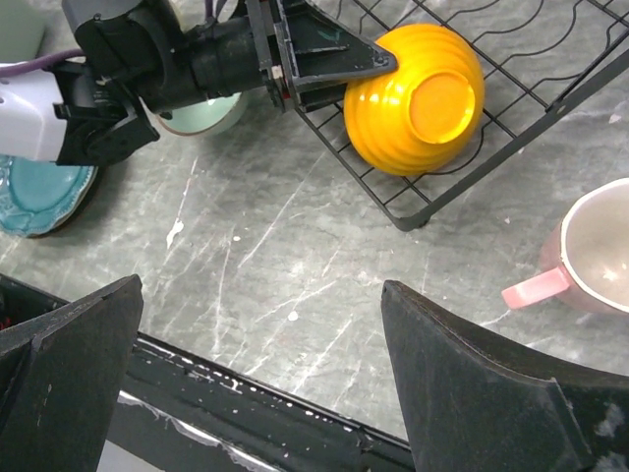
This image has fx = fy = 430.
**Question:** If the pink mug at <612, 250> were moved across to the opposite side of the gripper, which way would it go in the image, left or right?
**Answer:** left

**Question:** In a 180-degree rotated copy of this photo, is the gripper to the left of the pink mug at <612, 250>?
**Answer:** no

